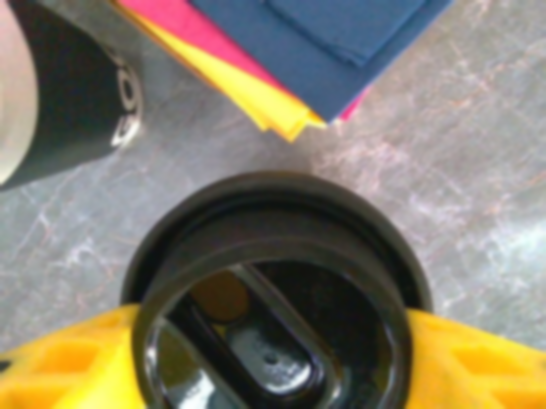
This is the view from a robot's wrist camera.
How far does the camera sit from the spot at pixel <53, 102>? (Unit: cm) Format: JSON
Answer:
{"value_cm": 10.9}
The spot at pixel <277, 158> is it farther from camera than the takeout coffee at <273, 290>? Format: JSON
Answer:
{"value": true}
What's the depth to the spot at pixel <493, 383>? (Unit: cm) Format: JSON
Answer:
{"value_cm": 5.8}
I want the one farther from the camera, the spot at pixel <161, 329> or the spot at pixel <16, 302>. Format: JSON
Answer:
{"value": "spot at pixel <16, 302>"}
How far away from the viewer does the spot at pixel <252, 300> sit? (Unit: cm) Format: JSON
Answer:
{"value_cm": 8.0}
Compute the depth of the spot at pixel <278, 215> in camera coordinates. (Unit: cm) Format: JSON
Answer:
{"value_cm": 7.8}
